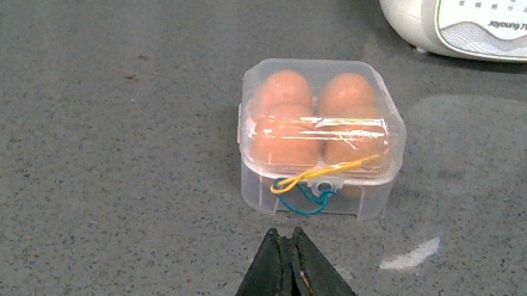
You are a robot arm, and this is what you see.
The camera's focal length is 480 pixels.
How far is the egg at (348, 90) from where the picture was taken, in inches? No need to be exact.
12 in, roughly.
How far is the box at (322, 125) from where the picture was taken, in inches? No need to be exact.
11 in, roughly.
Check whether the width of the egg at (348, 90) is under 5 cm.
yes
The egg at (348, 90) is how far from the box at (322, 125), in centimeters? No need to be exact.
Around 4 cm.
